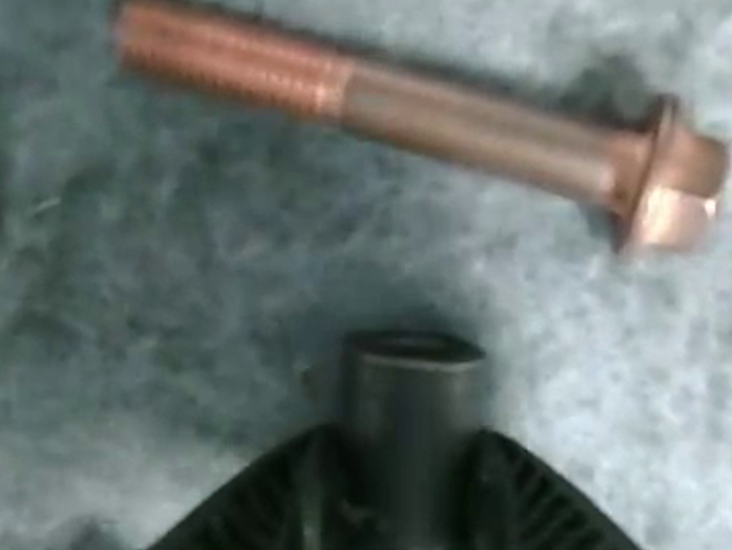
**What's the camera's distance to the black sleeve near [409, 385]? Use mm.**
approx. 104 mm

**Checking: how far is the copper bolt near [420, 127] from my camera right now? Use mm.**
approx. 107 mm

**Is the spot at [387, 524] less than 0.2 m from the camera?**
yes

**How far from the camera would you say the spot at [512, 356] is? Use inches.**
approx. 4.6 in

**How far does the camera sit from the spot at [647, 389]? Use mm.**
approx. 115 mm

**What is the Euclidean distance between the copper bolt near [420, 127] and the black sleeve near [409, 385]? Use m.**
approx. 0.030 m

